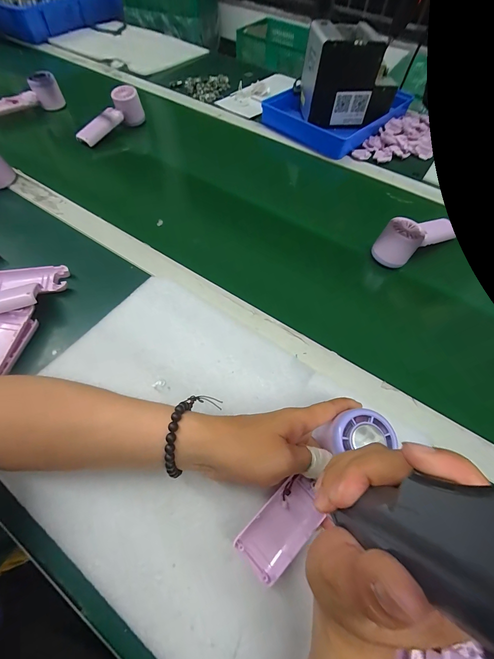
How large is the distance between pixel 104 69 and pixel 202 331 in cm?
97.6

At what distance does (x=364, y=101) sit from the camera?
604mm

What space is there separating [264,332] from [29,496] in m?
0.294

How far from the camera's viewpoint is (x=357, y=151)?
59.5 cm

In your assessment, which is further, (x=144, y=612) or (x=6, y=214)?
(x=6, y=214)

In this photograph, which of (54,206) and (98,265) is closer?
(98,265)

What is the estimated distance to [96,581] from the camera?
235 millimetres

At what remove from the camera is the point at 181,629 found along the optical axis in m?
0.221

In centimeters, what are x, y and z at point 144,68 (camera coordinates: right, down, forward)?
(-31.0, -78.9, 84.6)

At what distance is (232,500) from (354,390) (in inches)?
6.88

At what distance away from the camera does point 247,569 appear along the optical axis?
0.241 m

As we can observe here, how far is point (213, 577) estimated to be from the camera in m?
0.239

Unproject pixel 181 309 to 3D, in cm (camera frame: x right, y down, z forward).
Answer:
(-8.8, -2.7, 37.4)

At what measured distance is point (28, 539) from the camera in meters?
0.254

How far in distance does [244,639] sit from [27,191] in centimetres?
69.2

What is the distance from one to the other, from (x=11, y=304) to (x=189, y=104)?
2.136ft

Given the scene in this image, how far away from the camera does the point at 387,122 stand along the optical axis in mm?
631

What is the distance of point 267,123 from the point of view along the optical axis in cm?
66.5

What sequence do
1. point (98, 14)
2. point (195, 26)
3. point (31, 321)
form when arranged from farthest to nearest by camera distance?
point (195, 26)
point (98, 14)
point (31, 321)

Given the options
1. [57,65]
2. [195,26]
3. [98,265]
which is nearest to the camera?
[98,265]

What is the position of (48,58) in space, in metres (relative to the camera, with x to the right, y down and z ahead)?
(-0.634, -0.865, 0.894)

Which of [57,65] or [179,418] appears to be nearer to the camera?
[179,418]

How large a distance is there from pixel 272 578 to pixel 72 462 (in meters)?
0.188
